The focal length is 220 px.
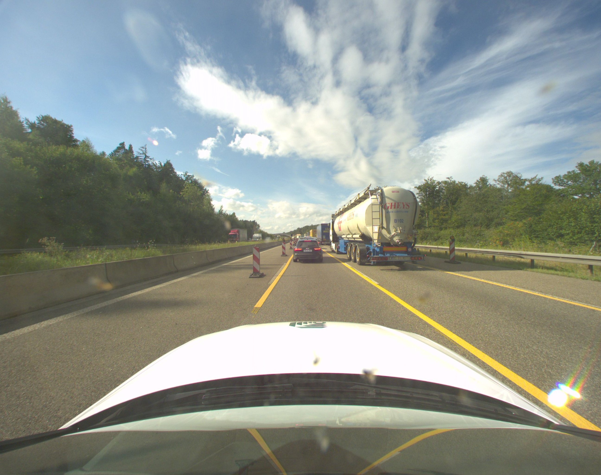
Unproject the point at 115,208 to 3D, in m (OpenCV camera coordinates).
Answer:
(-25.88, -3.74, 30.77)

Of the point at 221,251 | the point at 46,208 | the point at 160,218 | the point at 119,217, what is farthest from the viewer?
the point at 160,218

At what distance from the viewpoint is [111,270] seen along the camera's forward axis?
23.5 ft

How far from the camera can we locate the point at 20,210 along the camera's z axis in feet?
70.2

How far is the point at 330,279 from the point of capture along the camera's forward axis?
26.6 feet

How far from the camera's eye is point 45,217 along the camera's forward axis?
25.2 m

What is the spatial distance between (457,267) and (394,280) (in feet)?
16.3

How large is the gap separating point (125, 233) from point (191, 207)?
21593 millimetres

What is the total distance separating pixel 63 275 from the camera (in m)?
5.76

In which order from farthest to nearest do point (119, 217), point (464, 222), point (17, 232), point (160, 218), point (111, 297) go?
point (464, 222) → point (160, 218) → point (119, 217) → point (17, 232) → point (111, 297)

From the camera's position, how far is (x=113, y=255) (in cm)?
811

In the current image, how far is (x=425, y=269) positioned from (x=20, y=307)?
12620mm

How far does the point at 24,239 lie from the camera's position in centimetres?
2338

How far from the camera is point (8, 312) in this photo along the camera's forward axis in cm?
454

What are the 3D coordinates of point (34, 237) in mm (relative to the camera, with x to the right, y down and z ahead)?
(-28143, 153, 23437)

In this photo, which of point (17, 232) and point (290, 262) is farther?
point (17, 232)

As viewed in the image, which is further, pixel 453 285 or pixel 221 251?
pixel 221 251

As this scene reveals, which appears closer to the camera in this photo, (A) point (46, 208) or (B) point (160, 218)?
(A) point (46, 208)

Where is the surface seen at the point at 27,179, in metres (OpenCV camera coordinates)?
(-27.49, -5.52, 22.33)

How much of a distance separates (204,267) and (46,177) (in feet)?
95.0

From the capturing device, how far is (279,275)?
29.4ft

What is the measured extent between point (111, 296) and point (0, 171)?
26.4 meters

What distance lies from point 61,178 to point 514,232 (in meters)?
48.8
